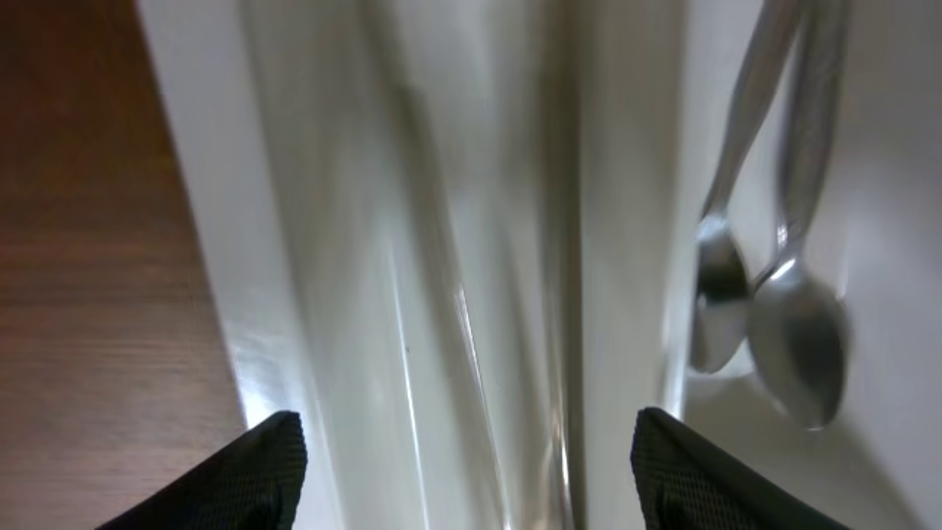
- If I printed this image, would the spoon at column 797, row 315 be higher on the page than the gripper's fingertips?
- yes
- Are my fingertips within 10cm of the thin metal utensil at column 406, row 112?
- yes
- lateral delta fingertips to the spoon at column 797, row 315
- 96mm right
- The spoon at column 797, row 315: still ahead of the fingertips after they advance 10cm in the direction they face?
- no
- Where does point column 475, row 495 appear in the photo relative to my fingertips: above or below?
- below
